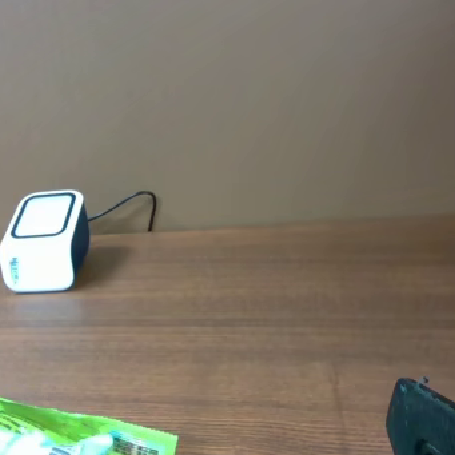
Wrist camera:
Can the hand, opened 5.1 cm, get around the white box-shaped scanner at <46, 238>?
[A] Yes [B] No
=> [B] No
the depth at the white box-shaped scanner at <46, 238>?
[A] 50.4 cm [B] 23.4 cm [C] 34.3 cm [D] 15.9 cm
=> [A] 50.4 cm
